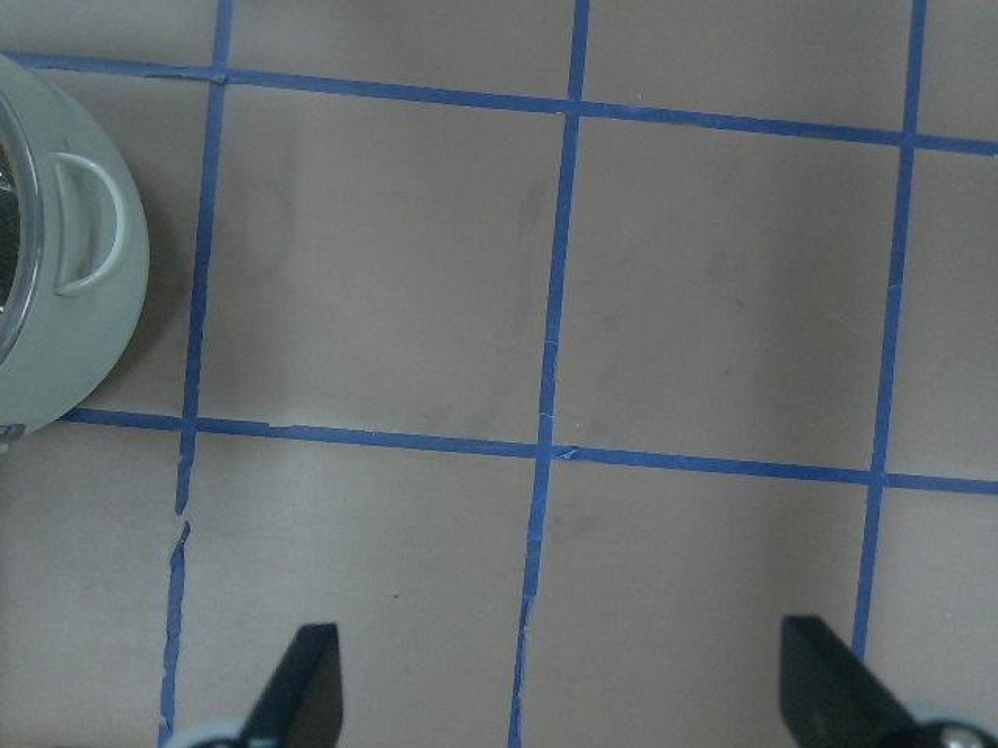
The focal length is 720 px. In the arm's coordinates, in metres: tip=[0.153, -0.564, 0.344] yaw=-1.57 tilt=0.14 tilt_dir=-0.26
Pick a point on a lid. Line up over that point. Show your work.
Lid: at (19, 178)
Spot straight below the gripper: (506, 474)
Error right in the picture ≈ -0.247 m
Error up in the picture ≈ 0.169 m
Picture right, in the arm's axes = (cos(yaw), sin(yaw)) = (cos(-1.57), sin(-1.57)) = (0.001, -1.000)
Picture up, in the arm's axes = (-sin(yaw), cos(yaw)) = (1.000, 0.001)
Move = error right × picture right + error up × picture up = -0.247 × (0.001, -1.000) + 0.169 × (1.000, 0.001) = (0.169, 0.247) m
New position = tip + move = (0.153, -0.564) + (0.169, 0.247) = (0.322, -0.317) m
Length of the move = √(0.169² + 0.247²) = 0.299 m
Lined up to begin with (within 0.02 m)? 0.299 ≥ 0.02, so no
